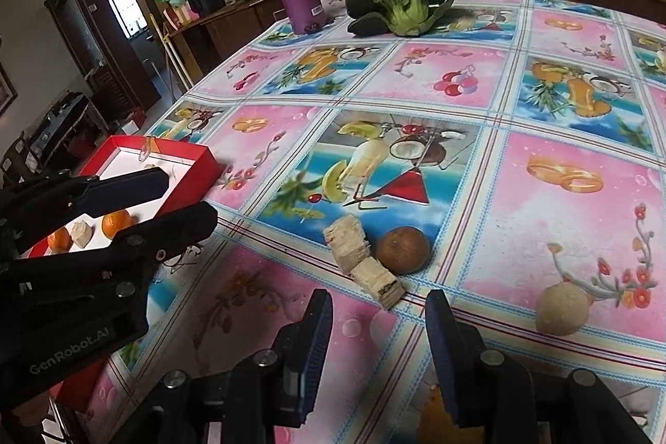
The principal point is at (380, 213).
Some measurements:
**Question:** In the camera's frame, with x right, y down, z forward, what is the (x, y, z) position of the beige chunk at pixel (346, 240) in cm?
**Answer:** [-1.5, 1.2, 15.0]

